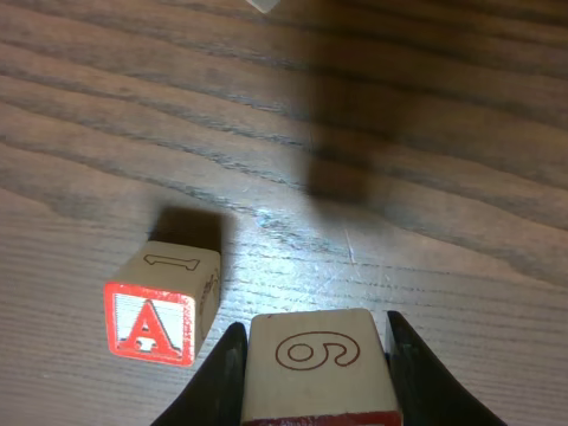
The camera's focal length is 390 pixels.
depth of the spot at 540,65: 111mm
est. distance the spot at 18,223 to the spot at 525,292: 195mm
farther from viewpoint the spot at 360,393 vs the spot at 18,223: the spot at 18,223
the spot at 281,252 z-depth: 144mm
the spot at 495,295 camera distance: 139mm
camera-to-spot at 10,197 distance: 150mm
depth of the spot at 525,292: 137mm
